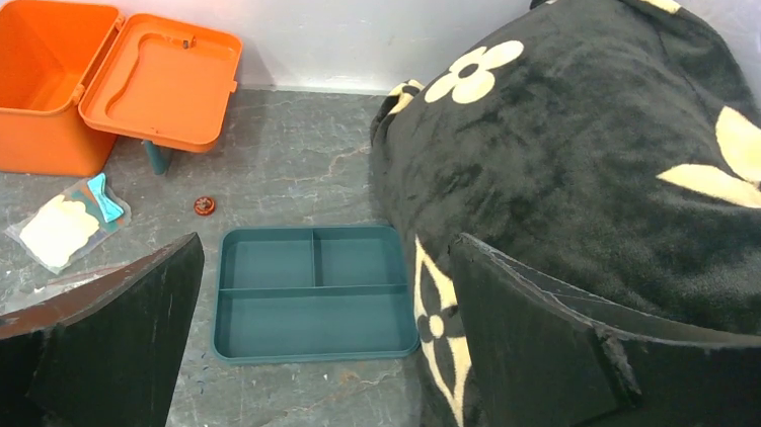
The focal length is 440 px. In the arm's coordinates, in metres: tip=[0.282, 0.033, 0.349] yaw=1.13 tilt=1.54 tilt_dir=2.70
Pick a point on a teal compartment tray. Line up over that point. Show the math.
Teal compartment tray: at (314, 297)
Going straight down, the gripper lands at: (309, 423)
Offset right in the image ≈ 0.003 m
Offset up in the image ≈ 0.130 m
Image right, in the arm's axes = (cos(yaw), sin(yaw)) = (cos(1.13), sin(1.13)) = (0.427, 0.904)
Image up, in the arm's axes = (-sin(yaw), cos(yaw)) = (-0.904, 0.427)
Move = offset right · image right + offset up · image up = 0.003 · (0.427, 0.904) + 0.130 · (-0.904, 0.427) = (-0.116, 0.058) m
New position = tip + move = (0.282, 0.033) + (-0.116, 0.058) = (0.166, 0.091) m
Length of the move = √((-0.116)² + 0.058²) = 0.130 m
Already lined up (within 0.02 m)? 0.130 ≥ 0.02, so no
